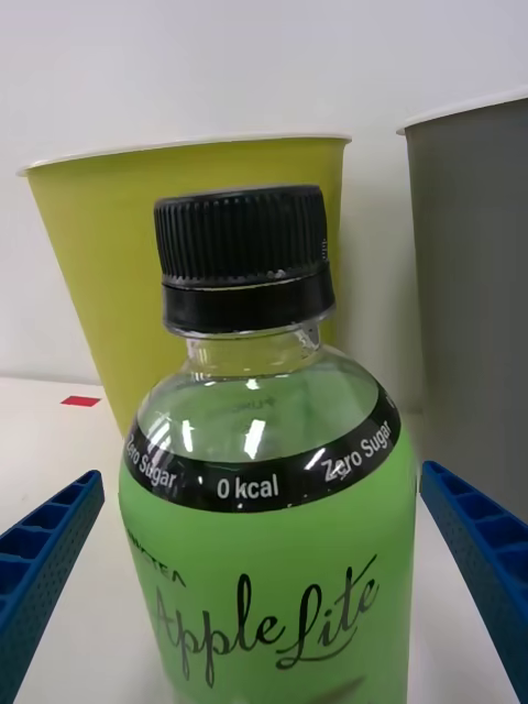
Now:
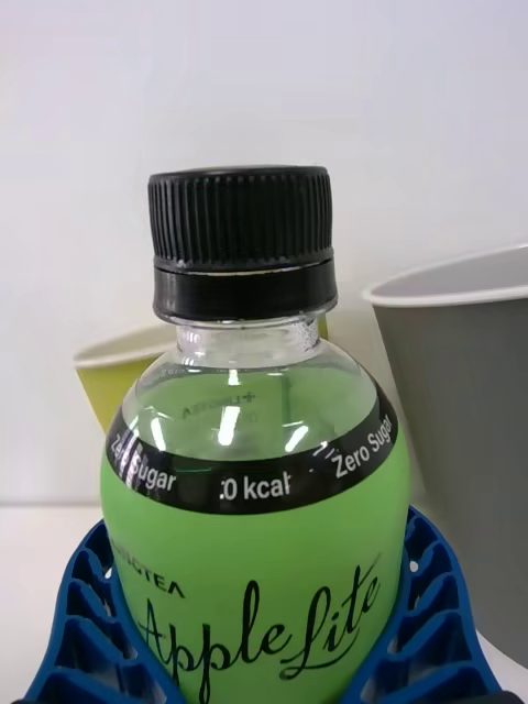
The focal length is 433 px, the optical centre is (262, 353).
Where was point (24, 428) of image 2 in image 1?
out of view
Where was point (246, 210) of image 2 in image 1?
moved
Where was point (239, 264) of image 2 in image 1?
moved
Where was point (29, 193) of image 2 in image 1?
out of view
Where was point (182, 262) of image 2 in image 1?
moved
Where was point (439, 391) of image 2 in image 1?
[477, 244]
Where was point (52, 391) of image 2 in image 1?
[16, 251]
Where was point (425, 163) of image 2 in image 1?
out of view
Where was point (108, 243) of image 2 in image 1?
[87, 68]
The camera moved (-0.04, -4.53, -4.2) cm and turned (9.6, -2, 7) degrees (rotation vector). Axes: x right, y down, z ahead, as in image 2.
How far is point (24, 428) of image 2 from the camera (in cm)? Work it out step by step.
Match in image 1: out of view, so can't triangulate
Depth by eye ~ 56.4 cm
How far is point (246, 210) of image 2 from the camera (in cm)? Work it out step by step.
Match in image 1: it moved, so can't triangulate
Depth by eye ~ 11.0 cm
